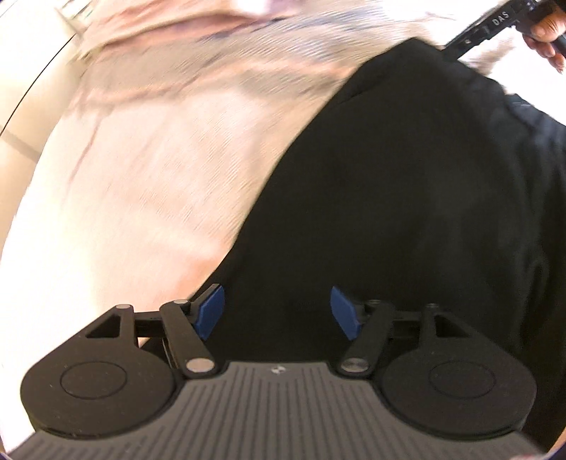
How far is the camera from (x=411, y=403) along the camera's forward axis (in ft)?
0.152

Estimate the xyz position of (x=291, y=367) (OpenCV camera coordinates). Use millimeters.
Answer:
(1, 35, 62)

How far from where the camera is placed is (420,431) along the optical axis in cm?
3.8

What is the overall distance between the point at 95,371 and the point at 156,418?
0.026 meters

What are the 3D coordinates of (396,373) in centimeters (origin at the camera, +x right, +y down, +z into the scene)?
(2.8, 3.6, 5.7)

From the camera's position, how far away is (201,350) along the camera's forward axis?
0.069 meters

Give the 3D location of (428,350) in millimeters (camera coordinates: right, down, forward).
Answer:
(41, 34, 63)

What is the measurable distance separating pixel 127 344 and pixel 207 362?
27 mm

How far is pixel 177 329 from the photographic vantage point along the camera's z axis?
0.079 meters

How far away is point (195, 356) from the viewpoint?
6.6cm

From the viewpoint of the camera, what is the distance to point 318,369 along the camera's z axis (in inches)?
2.42

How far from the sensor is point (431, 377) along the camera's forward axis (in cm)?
5.3

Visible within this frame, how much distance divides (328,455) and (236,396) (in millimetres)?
25

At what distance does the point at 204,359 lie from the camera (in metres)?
0.065

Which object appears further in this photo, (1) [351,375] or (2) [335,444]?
(1) [351,375]

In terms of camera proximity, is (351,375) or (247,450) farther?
(351,375)

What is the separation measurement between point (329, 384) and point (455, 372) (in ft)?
0.116

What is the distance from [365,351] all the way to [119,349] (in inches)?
2.88

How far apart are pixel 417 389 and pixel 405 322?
0.138ft

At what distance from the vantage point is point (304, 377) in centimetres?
5.9
